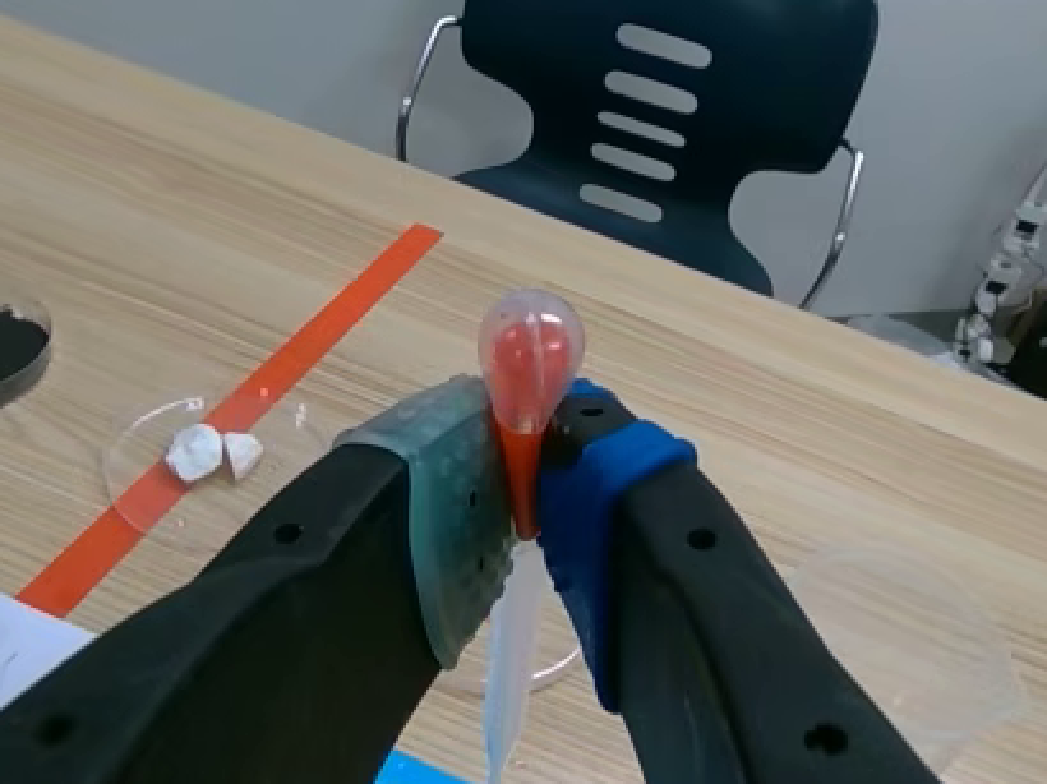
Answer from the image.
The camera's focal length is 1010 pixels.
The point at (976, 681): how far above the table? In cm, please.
It's 8.6 cm up.
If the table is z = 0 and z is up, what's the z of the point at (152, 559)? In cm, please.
It's 0.0 cm up.
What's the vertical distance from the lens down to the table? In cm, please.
The camera is at 32.5 cm.
